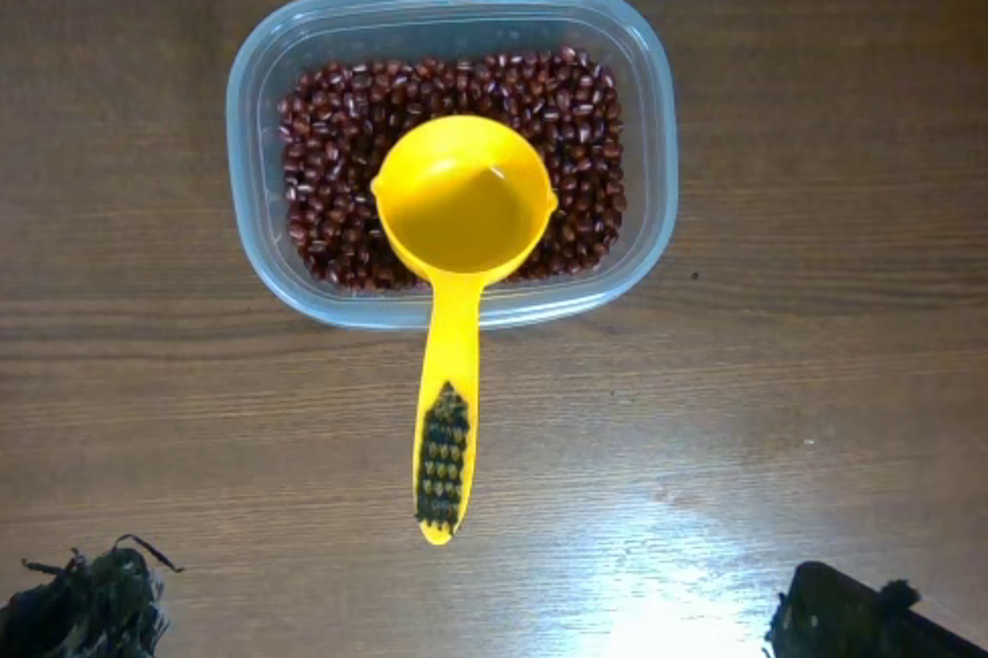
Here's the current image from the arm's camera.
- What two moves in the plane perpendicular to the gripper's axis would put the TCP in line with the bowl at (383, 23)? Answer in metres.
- 0.034 metres to the left and 0.080 metres up
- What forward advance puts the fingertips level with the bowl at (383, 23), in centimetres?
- 19.0 centimetres
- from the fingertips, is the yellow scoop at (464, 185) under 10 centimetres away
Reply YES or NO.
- NO
